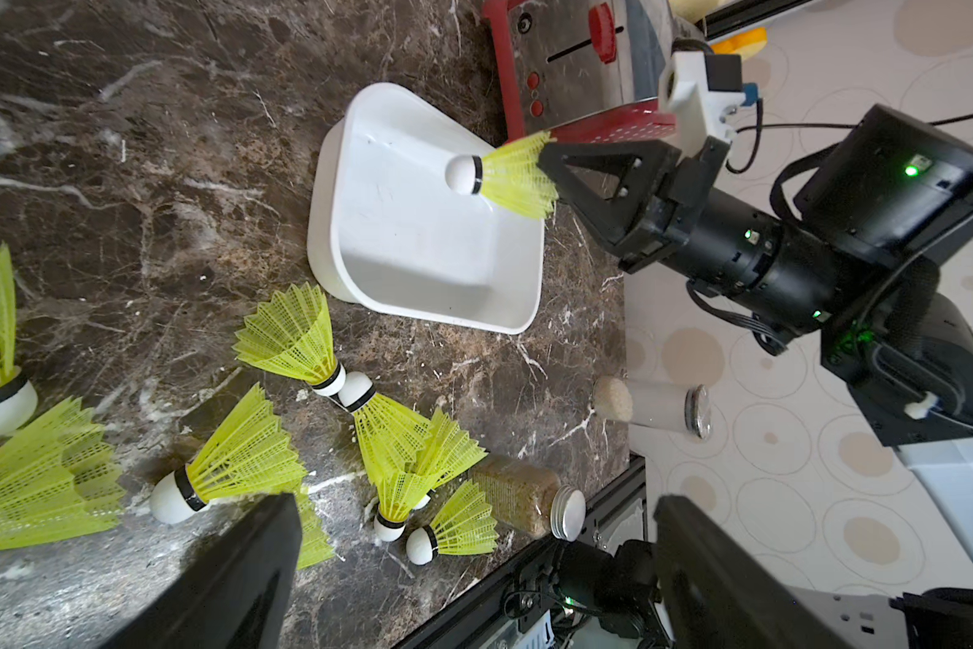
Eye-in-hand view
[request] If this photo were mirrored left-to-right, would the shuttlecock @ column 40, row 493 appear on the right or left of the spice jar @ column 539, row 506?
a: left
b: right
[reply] b
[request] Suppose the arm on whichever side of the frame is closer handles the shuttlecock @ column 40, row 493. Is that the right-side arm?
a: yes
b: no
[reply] b
